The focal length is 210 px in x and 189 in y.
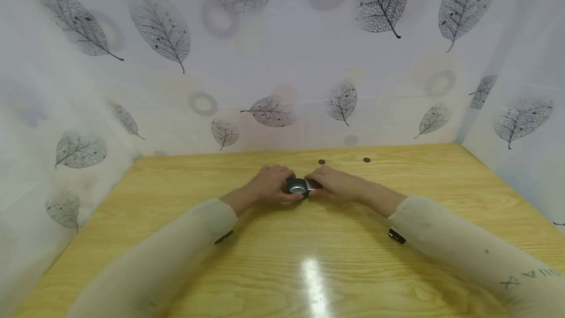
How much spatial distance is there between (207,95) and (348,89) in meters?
0.345

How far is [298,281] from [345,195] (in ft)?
0.622

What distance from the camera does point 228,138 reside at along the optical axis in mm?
604

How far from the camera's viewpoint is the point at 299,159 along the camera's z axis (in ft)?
1.997

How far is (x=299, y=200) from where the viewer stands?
47.2 cm

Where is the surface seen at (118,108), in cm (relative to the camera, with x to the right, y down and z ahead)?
(-41.7, -14.1, 52.7)

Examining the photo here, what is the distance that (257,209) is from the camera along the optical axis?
1.579 ft

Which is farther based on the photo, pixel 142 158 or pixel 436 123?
pixel 142 158

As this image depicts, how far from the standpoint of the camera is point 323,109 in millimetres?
551

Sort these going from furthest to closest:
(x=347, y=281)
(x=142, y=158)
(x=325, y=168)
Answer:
(x=142, y=158) → (x=325, y=168) → (x=347, y=281)

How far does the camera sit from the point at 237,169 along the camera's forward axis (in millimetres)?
588

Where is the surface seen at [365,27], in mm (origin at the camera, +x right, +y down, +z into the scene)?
(165, -290, 417)

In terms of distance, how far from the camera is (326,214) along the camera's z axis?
462 millimetres

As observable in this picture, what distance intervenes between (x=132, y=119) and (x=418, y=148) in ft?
2.621

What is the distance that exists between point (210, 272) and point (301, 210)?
22.4 cm

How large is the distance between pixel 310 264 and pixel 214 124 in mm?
442

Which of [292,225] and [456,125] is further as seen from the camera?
[456,125]

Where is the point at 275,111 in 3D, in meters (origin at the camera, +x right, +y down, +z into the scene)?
(-0.021, -0.137, 0.550)

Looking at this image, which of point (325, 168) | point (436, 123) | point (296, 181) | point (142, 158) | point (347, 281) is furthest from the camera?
point (142, 158)

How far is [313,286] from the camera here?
0.356 m

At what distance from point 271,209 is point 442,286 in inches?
13.30

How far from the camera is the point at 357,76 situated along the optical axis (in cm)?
48.9
